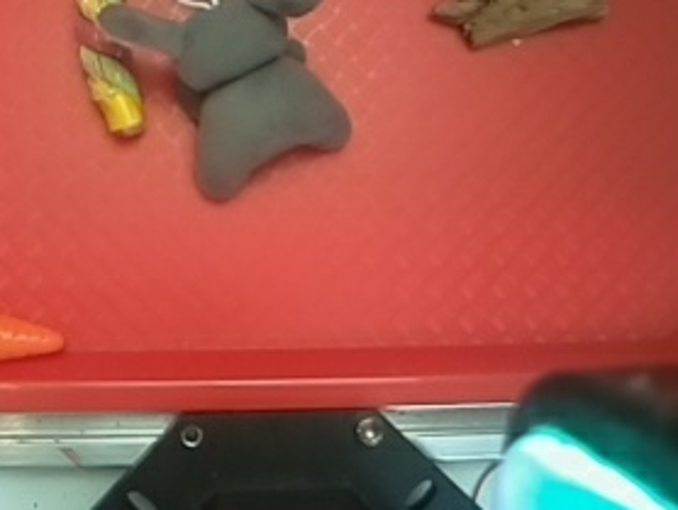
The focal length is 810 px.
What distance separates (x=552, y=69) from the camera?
0.31 meters

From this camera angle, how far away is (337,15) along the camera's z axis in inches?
11.51

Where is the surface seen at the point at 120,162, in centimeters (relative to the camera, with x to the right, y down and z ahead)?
(-7.6, -3.2, 27.8)

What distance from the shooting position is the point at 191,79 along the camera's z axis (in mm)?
253

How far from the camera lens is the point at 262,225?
0.944 feet

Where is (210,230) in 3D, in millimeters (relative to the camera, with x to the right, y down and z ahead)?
(-45, -8, 284)

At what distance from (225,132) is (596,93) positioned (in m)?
0.14

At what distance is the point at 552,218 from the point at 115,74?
166 mm

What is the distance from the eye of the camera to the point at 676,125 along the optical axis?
31.6 cm

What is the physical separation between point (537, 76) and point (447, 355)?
10.7 cm

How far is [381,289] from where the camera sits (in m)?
0.30

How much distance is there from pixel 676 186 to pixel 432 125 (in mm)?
96

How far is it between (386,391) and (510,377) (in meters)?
0.04

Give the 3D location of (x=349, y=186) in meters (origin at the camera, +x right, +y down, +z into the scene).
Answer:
(0.004, -0.024, 0.293)

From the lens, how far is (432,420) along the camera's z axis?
0.30m

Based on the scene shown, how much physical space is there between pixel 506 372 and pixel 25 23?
0.21 metres

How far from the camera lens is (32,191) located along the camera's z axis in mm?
272

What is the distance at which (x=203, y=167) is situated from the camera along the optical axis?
27.3 centimetres
